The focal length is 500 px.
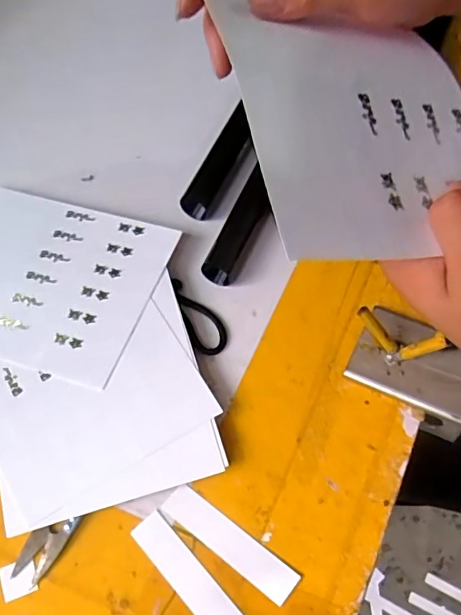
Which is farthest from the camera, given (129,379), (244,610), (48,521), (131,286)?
(131,286)

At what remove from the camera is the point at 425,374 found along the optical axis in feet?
0.993

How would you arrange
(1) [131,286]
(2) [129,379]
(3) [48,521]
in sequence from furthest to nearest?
(1) [131,286], (2) [129,379], (3) [48,521]

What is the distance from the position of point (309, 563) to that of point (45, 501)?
0.154 m

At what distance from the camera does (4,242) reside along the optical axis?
381mm

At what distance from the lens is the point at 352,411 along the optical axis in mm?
301

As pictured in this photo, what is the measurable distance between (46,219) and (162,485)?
0.217m

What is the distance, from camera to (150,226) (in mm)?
376

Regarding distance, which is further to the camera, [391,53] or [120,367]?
[120,367]

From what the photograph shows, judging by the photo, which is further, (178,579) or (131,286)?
(131,286)

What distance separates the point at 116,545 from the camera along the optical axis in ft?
0.895

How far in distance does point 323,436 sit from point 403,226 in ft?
0.449

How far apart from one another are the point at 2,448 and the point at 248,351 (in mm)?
161

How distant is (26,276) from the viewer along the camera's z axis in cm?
36.0

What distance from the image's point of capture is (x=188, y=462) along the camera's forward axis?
11.17 inches

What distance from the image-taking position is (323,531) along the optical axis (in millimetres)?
264

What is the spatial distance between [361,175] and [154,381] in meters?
0.168

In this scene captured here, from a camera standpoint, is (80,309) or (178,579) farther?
(80,309)

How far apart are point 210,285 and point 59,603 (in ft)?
0.715

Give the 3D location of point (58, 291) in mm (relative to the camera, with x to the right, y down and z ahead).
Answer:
(-114, -6, 353)

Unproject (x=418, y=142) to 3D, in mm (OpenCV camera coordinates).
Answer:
(91, -76, 252)

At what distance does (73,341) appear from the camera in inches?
12.99

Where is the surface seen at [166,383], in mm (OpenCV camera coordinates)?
(-39, 50, 310)
